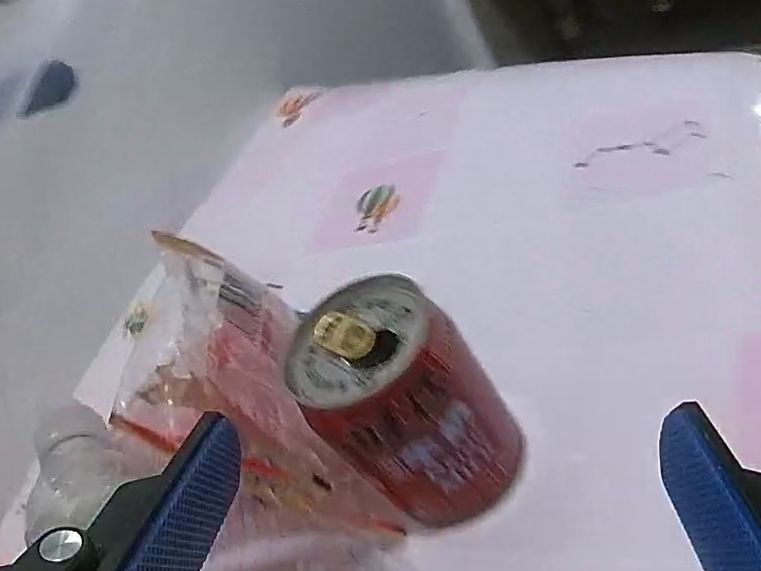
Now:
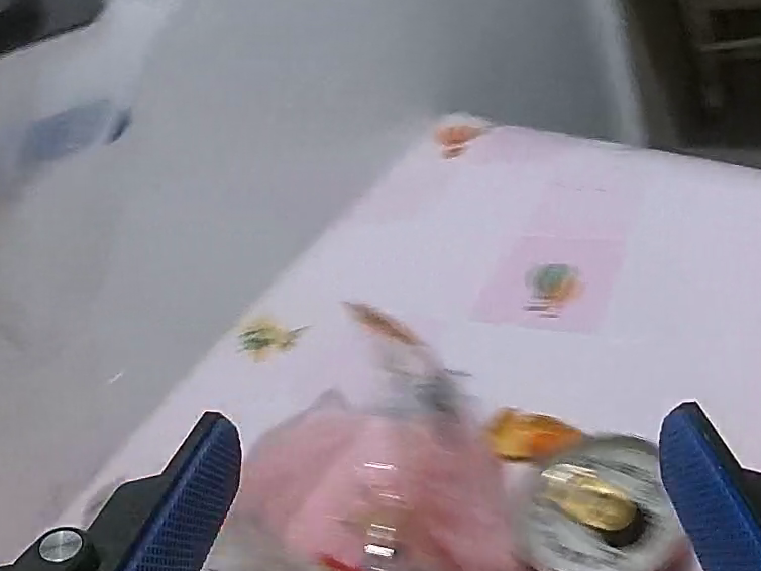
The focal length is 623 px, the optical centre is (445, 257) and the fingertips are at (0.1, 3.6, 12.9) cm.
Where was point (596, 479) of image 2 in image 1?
[345, 317]
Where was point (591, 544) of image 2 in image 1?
[346, 372]
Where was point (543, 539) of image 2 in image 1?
[312, 378]
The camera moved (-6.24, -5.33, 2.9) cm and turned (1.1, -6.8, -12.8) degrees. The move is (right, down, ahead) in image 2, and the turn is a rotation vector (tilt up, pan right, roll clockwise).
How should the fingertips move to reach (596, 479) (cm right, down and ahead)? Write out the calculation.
Match in image 1: (345, 317)
Lens distortion: noticeable, but triangulation still works here
With the camera's turn undone = (345, 317) rotated by (-1.1, 6.8, 12.8) degrees = (407, 313)
Disparity in x = 407 - 596 = -189 px
Pixels from centre = 407 - 445 = -38 px
Depth = (focal length · move right - pixels from centre · move ahead) / disparity = (623 · (-6.24) - (-38) · 2.9) / (-189) = (-3887.52 - (-110.2)) / (-189) = -3777.32 / (-189) = 20.0 cm
Right of the camera ≈ 5.2 cm
Down from the camera ≈ 7.6 cm
From the fingertips = (right, down, depth) - fingertips = (5.2, 7.6, 20.0) - (0.1, 3.6, 12.9) = (5.1, 4.0, 7.1) cm
Between the fingers? no
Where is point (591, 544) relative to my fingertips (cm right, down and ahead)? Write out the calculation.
Match in image 1: (346, 372)
Lens distortion: too large to triangulate
Estimated depth ≈ 17.5 cm
Right of the camera ≈ 4.5 cm
Down from the camera ≈ 8.9 cm
From the fingertips = (right, down, depth) - fingertips = (4.5, 8.9, 17.5) - (0.1, 3.6, 12.9) = (4.4, 5.3, 4.6) cm
Between the fingers? no
